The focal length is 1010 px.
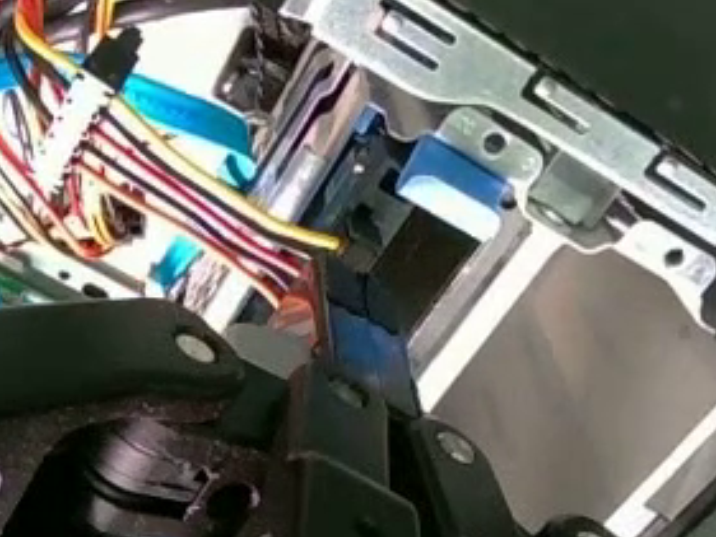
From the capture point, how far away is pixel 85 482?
106 mm

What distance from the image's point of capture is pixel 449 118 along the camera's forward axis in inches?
6.25

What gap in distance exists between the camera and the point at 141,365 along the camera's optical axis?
10.4 centimetres

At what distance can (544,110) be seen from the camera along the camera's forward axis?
5.89 inches

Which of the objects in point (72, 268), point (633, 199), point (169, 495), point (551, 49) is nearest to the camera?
point (169, 495)

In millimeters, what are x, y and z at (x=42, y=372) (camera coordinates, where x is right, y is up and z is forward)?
(-30, -10, 94)

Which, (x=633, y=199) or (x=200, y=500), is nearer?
(x=200, y=500)

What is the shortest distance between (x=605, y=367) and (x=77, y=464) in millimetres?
176

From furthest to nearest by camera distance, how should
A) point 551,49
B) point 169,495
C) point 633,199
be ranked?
point 633,199, point 551,49, point 169,495

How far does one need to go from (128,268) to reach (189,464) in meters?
0.228

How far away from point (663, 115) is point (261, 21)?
153mm

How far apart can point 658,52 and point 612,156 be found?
0.054 ft

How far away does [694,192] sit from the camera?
15.5 cm

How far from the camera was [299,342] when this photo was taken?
0.144 metres

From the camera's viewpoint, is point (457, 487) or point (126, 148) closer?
point (457, 487)

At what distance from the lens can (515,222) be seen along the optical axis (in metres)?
0.176

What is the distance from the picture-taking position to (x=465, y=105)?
0.149 m

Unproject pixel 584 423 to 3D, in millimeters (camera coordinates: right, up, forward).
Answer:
(55, -38, 250)

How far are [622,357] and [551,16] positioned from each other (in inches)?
5.04

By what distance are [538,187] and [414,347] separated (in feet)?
0.115

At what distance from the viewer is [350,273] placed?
0.536ft

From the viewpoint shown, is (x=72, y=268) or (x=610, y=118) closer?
(x=610, y=118)

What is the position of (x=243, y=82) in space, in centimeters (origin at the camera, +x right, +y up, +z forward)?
(-3.1, 5.0, 27.9)
